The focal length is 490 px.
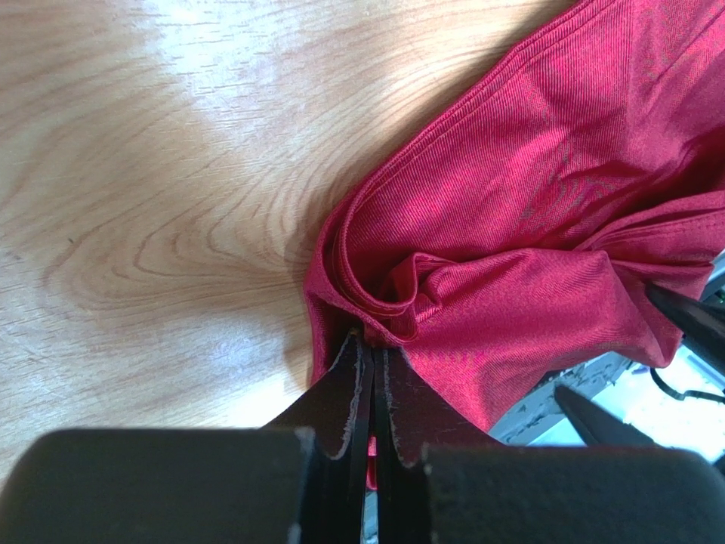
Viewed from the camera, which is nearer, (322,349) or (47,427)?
(47,427)

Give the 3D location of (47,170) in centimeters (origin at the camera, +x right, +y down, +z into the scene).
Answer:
(-4.6, -1.5, 7.3)

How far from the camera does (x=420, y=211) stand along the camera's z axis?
125 millimetres

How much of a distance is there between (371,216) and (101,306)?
61 mm

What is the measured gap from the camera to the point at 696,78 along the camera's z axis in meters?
0.16

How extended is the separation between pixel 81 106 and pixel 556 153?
0.12 metres

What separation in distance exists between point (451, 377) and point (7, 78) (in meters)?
0.13

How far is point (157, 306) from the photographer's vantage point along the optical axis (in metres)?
0.10

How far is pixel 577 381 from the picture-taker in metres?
0.39

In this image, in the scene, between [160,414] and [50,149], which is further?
[160,414]

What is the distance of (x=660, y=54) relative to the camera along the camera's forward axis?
0.14 meters

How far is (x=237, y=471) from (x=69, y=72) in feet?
0.20

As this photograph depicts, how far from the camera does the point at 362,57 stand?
0.09 metres

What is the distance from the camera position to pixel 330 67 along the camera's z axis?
8.8cm

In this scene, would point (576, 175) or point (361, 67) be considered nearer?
point (361, 67)

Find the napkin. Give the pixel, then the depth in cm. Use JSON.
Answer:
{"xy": [567, 204], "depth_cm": 16.4}

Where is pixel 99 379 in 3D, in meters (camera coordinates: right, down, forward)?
(-0.056, 0.023, 0.105)

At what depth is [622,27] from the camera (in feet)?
0.40
